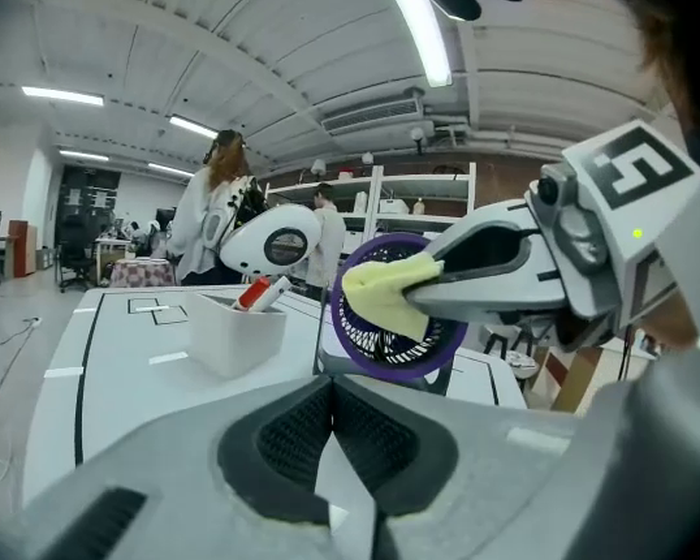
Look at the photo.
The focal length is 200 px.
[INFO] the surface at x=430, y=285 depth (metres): 0.14
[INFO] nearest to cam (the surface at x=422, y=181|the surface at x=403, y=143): surface at x=422, y=181
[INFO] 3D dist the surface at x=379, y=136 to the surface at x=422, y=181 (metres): 1.01
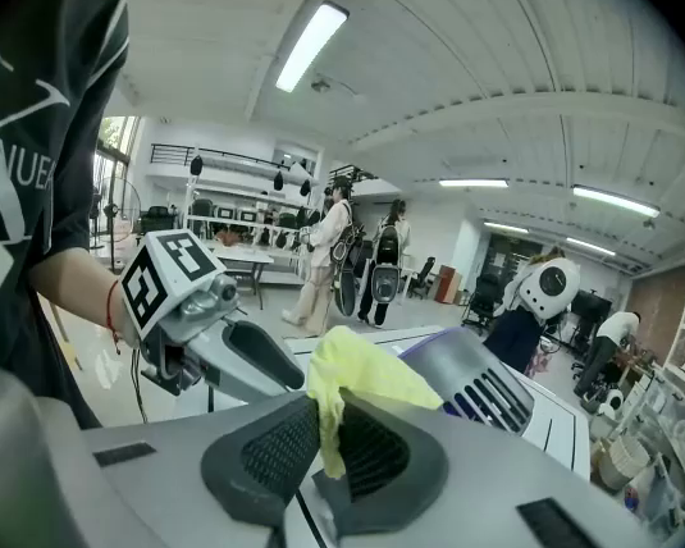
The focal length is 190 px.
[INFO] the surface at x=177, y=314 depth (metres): 0.13
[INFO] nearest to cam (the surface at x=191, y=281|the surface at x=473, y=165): surface at x=191, y=281
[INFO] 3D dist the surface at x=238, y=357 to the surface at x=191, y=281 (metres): 0.08
